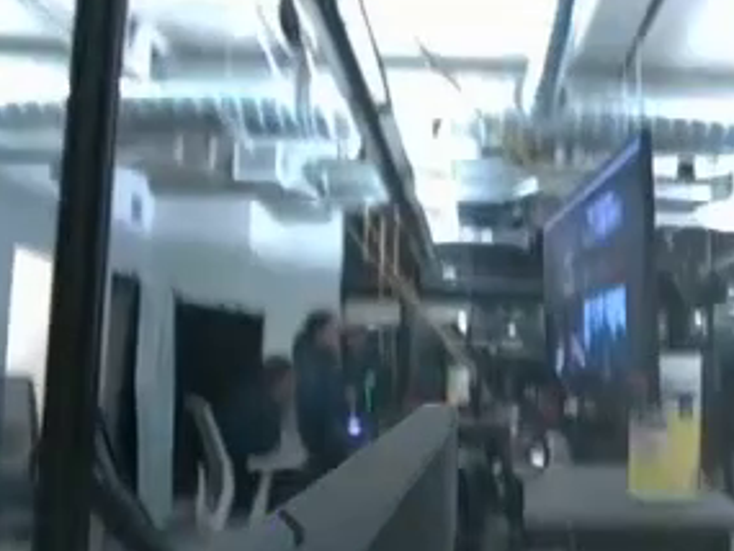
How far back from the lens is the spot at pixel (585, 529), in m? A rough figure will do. About 1.0 m.
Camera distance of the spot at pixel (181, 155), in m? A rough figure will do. About 4.8 m.
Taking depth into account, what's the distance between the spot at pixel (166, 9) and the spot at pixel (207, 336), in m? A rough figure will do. About 1.6 m.
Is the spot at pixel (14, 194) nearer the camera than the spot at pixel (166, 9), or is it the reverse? The spot at pixel (166, 9).
